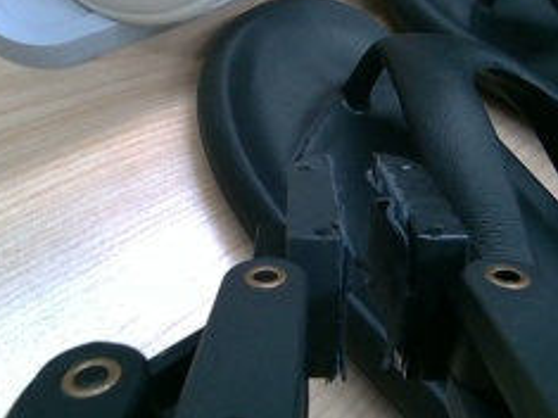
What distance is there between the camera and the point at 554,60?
0.24 m

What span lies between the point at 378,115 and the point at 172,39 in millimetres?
91

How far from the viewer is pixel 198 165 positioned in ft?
0.63

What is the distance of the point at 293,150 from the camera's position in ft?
0.62

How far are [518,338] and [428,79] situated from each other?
0.388 feet

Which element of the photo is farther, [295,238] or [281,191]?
[281,191]

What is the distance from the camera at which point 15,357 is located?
0.15 meters

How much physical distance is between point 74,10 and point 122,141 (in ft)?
0.18

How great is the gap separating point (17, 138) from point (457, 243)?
0.15 m

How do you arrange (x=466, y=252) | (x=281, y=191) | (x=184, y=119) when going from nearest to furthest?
1. (x=466, y=252)
2. (x=281, y=191)
3. (x=184, y=119)

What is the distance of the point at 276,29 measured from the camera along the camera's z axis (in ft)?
0.67

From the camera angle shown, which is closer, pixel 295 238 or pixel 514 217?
pixel 295 238

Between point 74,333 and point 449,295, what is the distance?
11.7cm

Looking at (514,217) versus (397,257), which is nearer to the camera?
(397,257)

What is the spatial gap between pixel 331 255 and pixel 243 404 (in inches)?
1.23

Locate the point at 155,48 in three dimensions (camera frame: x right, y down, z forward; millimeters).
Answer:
(-50, -65, 210)

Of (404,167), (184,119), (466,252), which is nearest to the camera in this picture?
(466,252)

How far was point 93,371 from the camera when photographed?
0.205 feet

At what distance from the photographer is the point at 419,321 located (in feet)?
0.27

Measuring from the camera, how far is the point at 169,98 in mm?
201

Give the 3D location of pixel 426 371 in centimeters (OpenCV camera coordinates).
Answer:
(2.5, 2.7, 8.6)

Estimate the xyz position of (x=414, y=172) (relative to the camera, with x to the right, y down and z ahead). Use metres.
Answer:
(0.026, -0.007, 0.099)

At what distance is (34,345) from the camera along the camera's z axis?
0.15m
